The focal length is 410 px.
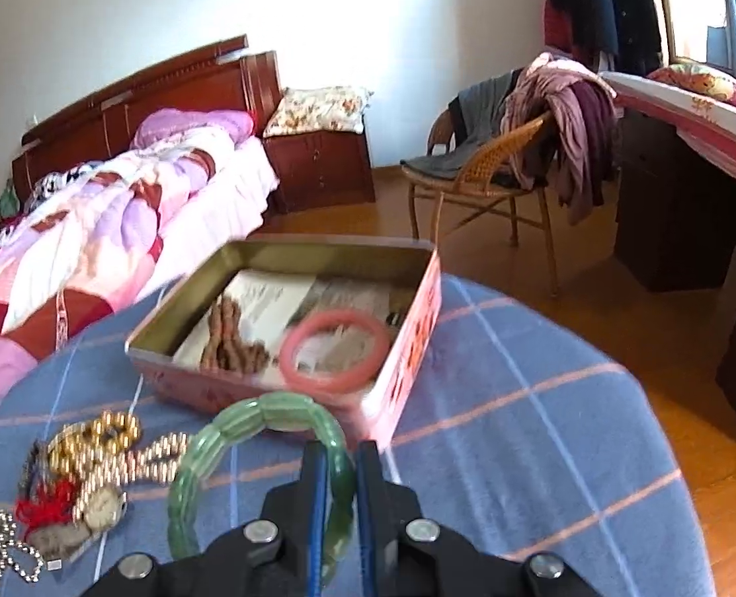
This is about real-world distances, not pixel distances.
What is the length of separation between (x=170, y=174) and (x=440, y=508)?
128.0 centimetres

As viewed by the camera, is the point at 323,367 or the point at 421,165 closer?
the point at 323,367

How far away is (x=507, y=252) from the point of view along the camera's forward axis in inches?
61.75

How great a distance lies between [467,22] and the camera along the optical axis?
1.924 m

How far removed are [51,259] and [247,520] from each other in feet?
2.828

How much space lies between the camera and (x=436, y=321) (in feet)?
0.971

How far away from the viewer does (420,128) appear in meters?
2.314

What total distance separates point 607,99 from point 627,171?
1.559ft

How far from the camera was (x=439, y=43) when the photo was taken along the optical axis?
201.2 centimetres

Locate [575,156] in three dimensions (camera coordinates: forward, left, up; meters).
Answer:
(0.876, -0.518, 0.368)

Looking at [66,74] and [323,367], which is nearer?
[323,367]

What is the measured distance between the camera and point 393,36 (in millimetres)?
1985

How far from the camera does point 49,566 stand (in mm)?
145

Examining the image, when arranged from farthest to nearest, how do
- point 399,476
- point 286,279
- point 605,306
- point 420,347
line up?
1. point 605,306
2. point 286,279
3. point 420,347
4. point 399,476

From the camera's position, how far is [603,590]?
0.121 meters

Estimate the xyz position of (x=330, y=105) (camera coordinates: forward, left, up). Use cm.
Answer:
(191.5, 17.3, 100.1)

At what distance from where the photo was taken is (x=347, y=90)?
6.510ft

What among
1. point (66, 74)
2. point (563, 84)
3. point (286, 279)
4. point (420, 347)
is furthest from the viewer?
point (66, 74)

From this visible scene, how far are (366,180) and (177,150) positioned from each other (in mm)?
998

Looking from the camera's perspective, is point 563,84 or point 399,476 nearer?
point 399,476

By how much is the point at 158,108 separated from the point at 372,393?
2.424 metres

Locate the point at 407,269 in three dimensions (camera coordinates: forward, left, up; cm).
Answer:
(31.3, -3.1, 2.3)

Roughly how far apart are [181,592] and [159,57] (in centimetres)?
273.5
